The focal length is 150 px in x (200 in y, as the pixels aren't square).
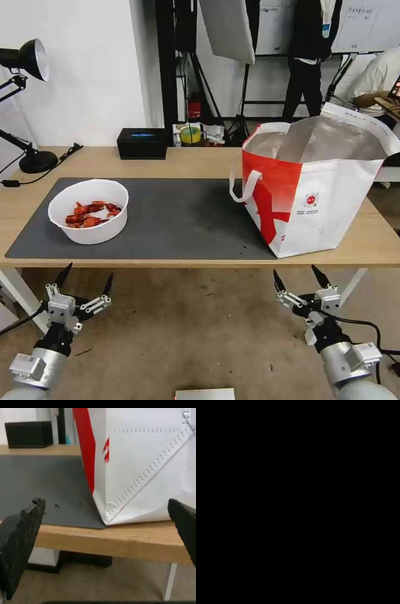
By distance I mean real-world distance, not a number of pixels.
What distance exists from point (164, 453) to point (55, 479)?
10.48 inches

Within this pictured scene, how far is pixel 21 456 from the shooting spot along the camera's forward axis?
0.59m

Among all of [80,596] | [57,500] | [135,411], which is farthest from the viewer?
[80,596]

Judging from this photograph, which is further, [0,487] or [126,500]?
[0,487]

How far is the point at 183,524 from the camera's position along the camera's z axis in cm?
10.7

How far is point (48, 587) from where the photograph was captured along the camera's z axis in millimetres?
1081

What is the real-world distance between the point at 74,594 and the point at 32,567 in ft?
1.31

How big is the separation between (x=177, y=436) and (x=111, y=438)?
0.08m

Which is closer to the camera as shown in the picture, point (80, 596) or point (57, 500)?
point (57, 500)

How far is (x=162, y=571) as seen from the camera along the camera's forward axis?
47.89 inches

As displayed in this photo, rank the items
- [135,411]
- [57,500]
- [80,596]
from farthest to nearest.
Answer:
[80,596], [57,500], [135,411]

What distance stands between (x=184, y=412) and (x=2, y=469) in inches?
19.32

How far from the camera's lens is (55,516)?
0.23m

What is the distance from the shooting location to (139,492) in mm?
195

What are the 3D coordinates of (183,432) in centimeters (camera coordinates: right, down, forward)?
(10.2, -6.6, 17.8)

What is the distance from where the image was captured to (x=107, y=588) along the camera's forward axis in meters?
1.08

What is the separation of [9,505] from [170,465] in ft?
0.89

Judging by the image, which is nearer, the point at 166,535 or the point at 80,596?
the point at 166,535

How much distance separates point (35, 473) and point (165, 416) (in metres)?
0.35

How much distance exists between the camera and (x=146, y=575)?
118.2 centimetres

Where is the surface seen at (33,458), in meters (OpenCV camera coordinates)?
(-0.249, -0.139, 0.569)

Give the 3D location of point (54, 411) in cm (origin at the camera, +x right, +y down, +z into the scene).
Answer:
(-30.1, -49.0, 101.3)

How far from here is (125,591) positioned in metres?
1.07
